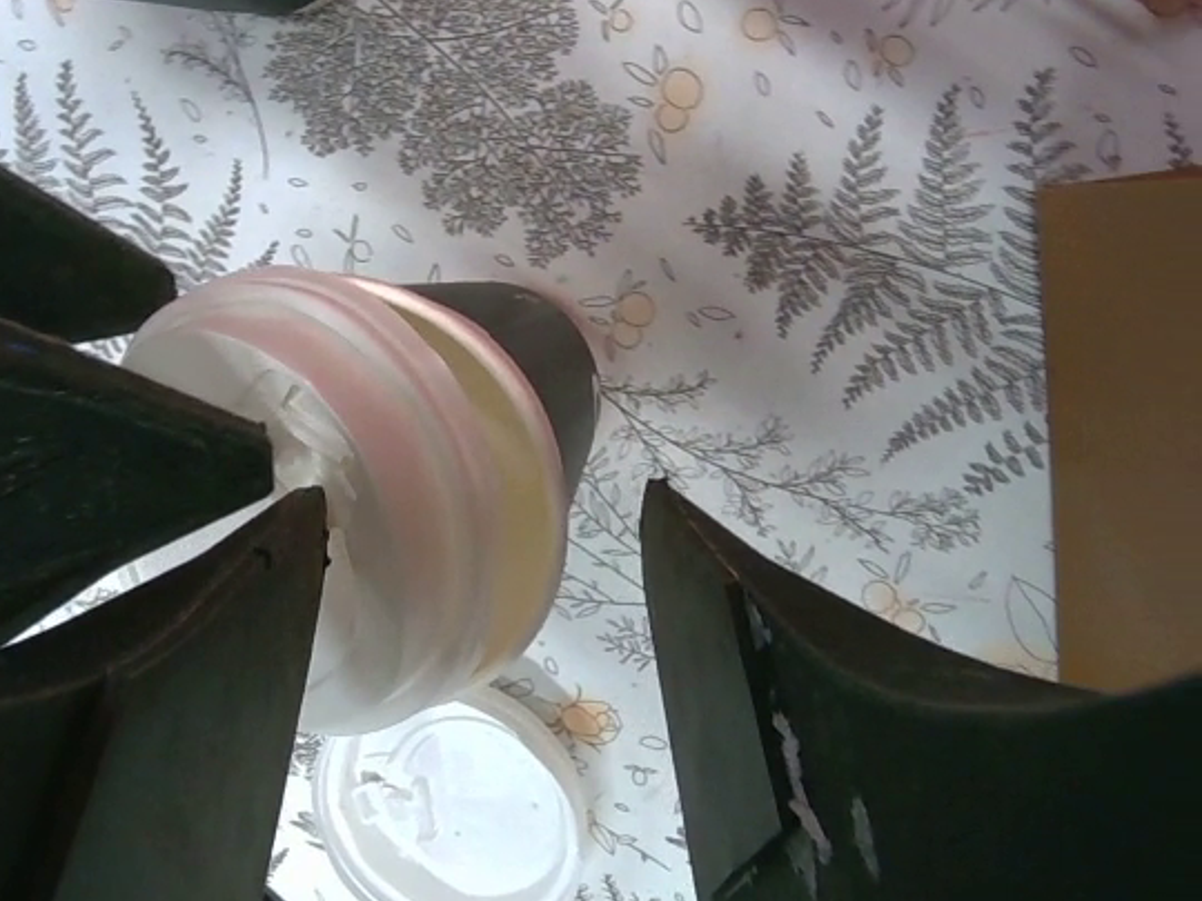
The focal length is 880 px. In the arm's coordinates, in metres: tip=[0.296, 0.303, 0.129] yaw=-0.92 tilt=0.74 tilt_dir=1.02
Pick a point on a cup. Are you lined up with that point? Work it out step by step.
Cup: pixel (562, 368)
Going straight down, the gripper lands at: (482, 507)
Offset right in the picture: about -0.009 m, ignoring height (the point only appears right of the landing spot because of the viewpoint)
Offset up in the picture: about 0.009 m
Picture right, in the arm's axes = (cos(yaw), sin(yaw)) = (cos(-0.92), sin(-0.92)) = (0.606, -0.796)
Picture up, in the arm's axes = (-sin(yaw), cos(yaw)) = (0.796, 0.606)
Move = offset right * picture right + offset up * picture up = -0.009 * (0.606, -0.796) + 0.009 * (0.796, 0.606) = (0.002, 0.013) m
Goal = tip + move = (0.296, 0.303) + (0.002, 0.013) = (0.298, 0.316) m
Distance to move = sqrt(0.002^2 + 0.013^2) = 0.013 m
Lined up (within 0.02 m)? 0.013 < 0.02, so yes
